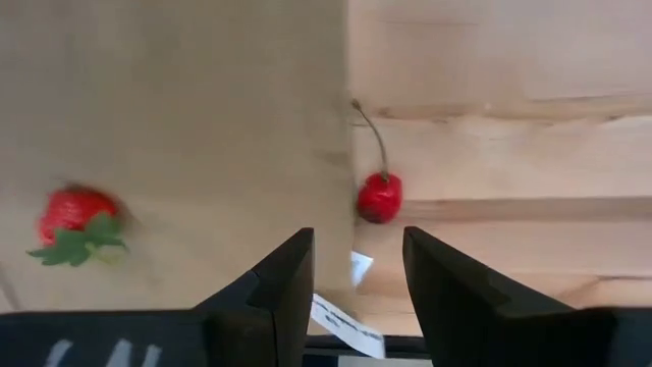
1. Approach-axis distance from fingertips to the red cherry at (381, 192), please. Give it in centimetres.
3.2 centimetres
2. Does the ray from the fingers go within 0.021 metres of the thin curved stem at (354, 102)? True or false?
false
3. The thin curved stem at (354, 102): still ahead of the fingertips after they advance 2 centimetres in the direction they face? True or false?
true
